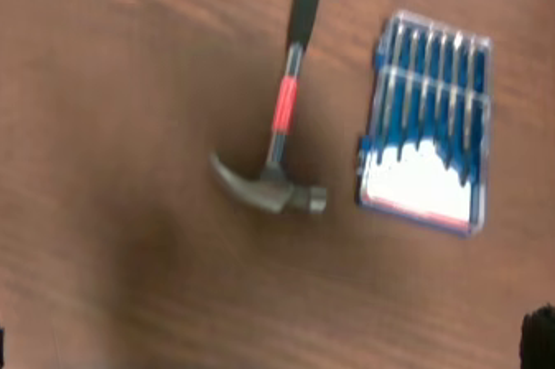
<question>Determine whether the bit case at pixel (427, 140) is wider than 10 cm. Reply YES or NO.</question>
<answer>NO</answer>
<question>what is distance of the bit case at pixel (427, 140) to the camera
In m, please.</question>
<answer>Approximately 0.313 m</answer>
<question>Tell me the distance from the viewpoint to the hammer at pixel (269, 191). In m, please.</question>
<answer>Approximately 0.275 m</answer>
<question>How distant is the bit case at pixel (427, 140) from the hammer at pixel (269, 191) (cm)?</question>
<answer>Approximately 10.4 cm</answer>
